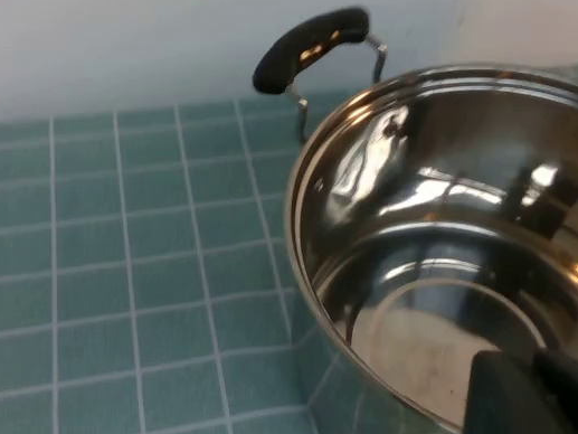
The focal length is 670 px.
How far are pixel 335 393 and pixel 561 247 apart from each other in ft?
0.660

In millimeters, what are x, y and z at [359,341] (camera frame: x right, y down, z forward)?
(46, 81, 440)

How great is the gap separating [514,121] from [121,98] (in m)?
0.316

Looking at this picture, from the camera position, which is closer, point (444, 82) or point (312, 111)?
point (444, 82)

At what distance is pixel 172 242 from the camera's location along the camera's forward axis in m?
0.488

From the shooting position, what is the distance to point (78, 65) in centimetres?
53.2

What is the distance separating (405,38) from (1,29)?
0.321 m

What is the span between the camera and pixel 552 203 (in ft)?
1.448

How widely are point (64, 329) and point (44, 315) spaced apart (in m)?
0.018

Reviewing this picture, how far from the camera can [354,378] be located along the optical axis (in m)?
0.301

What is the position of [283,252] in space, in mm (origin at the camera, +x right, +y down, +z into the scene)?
(-4, 26, 488)

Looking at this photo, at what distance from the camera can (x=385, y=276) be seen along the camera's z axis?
46.2cm

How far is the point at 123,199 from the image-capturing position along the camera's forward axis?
511mm

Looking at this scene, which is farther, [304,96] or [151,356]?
[304,96]

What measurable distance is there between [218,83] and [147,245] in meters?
0.167

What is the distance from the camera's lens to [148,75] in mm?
553

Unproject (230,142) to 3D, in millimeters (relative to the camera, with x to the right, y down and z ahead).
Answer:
(-48, -61, 555)

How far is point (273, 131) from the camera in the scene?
1.855ft

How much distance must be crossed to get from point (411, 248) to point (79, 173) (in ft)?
0.854

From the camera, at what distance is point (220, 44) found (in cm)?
54.4
